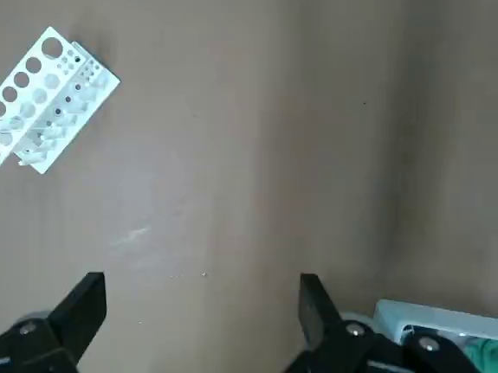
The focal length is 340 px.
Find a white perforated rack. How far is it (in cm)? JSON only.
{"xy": [58, 85], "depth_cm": 48.6}
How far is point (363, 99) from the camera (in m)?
0.588
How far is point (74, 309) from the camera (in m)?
0.113
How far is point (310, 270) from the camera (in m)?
0.632
